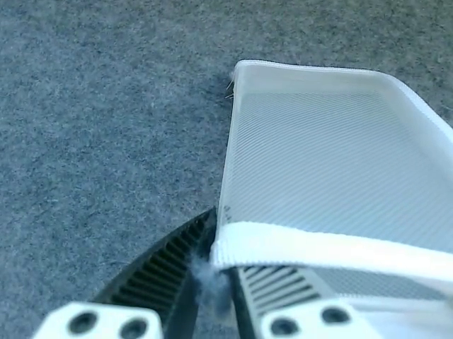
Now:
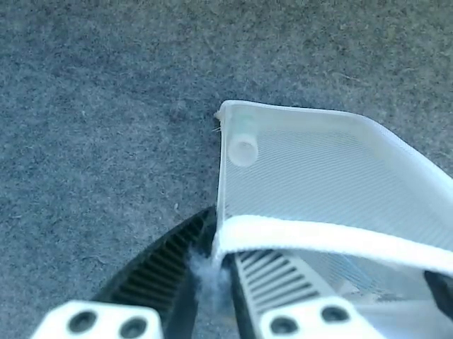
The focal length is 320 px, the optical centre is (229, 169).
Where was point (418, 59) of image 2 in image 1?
out of view
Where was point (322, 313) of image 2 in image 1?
on the gripper
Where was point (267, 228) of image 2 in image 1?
moved
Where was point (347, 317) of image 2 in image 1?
on the gripper
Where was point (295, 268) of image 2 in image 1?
on the gripper
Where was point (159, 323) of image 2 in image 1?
on the gripper
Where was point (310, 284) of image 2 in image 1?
on the gripper
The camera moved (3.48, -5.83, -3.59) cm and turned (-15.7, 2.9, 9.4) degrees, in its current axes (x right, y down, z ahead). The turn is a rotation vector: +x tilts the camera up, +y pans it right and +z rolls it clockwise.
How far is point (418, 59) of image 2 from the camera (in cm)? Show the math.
Match in image 1: out of view, so can't triangulate
Depth by eye ≈ 28.1 cm
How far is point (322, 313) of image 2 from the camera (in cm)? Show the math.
Match in image 1: it moves with the camera, so can't triangulate
Depth by eye ≈ 7.5 cm
